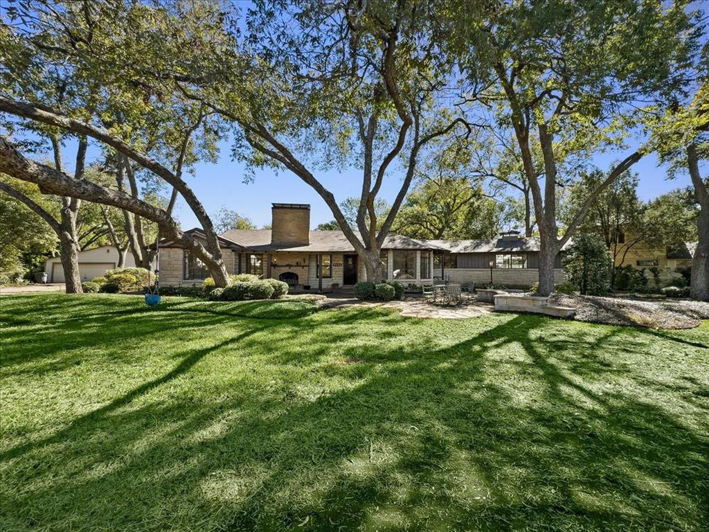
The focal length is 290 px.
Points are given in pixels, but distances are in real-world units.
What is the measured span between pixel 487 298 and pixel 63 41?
52.4 ft

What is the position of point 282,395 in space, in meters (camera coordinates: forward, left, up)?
(3.71, 0.92, -1.64)

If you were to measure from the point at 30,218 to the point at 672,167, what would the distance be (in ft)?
124

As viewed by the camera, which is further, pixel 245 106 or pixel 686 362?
pixel 245 106

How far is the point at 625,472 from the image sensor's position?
232 cm

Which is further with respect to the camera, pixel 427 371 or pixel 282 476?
pixel 427 371

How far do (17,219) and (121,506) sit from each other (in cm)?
2530

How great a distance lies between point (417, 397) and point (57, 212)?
3505 cm

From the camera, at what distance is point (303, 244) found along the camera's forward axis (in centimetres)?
1850

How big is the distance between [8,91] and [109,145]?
236 centimetres

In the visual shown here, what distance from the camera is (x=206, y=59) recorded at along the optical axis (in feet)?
24.5

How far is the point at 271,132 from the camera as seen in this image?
11.4 metres

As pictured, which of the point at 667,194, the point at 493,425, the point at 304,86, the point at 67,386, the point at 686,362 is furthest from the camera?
the point at 667,194

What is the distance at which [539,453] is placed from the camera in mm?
2543

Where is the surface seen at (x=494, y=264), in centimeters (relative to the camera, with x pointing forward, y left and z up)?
(1989, -956, 12)

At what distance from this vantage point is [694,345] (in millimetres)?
6164

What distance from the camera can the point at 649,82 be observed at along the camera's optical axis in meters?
6.68

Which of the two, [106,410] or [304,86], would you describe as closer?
[106,410]

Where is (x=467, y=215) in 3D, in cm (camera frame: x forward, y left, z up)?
(2748, -1067, 473)

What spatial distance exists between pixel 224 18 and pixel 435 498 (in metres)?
10.3

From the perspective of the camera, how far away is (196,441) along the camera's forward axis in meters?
2.69

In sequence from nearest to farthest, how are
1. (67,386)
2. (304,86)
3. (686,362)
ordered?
(67,386) → (686,362) → (304,86)

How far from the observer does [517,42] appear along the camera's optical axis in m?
5.62
